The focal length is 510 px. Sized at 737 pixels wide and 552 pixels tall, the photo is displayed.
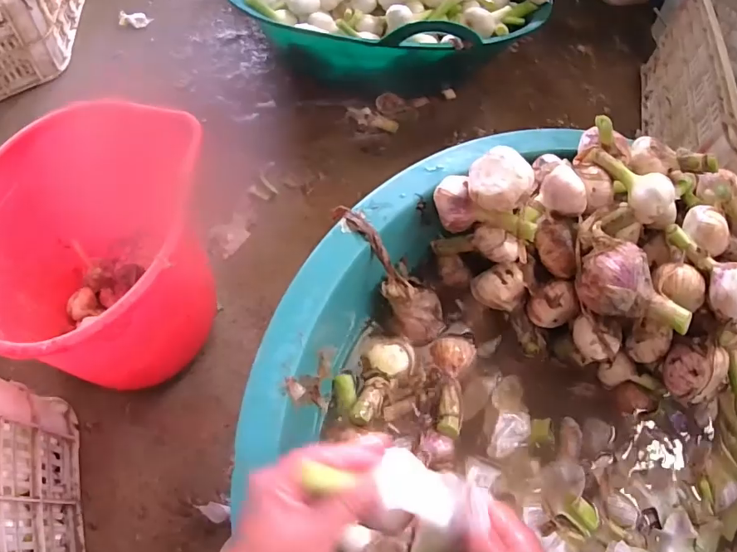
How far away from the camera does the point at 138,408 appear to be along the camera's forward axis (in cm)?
58.4

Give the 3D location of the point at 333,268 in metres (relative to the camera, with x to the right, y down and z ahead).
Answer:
(-0.030, -0.006, 0.436)

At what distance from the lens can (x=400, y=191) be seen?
0.479m

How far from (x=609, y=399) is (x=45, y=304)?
2.264 feet

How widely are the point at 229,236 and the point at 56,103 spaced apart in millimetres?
549

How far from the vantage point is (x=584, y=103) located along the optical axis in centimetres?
89.3

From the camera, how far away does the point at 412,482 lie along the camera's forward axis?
1.020 feet

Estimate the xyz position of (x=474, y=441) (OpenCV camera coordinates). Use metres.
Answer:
(0.109, 0.167, 0.493)

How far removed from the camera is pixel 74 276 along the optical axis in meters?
0.609

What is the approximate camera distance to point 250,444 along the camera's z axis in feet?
1.194

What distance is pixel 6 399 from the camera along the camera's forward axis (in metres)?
0.409

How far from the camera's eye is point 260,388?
1.267 ft

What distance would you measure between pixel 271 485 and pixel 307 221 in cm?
48.1

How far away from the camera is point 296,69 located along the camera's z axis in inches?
30.99

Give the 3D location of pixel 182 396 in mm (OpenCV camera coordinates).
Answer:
(-233, 148, 596)
